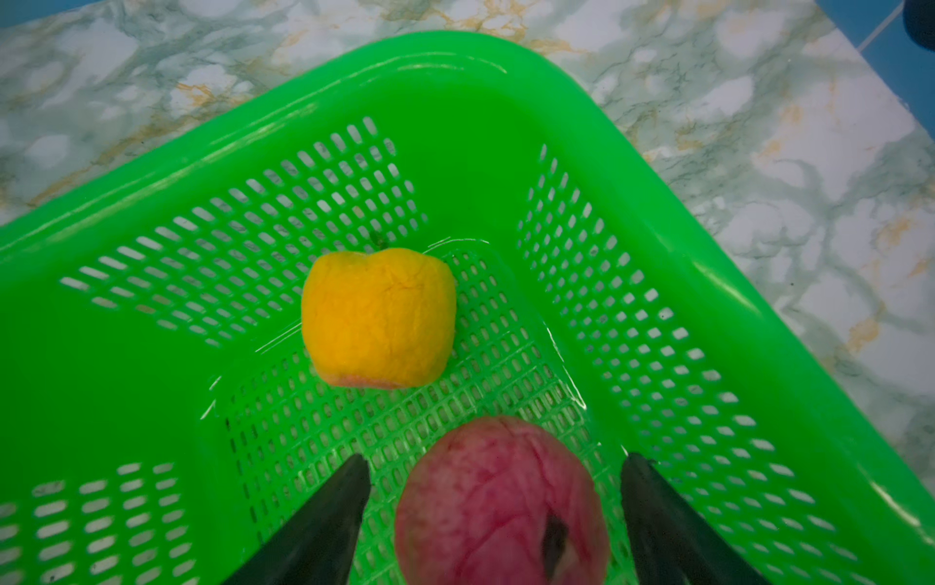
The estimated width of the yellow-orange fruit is 0.062m.
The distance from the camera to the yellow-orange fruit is 0.129m.
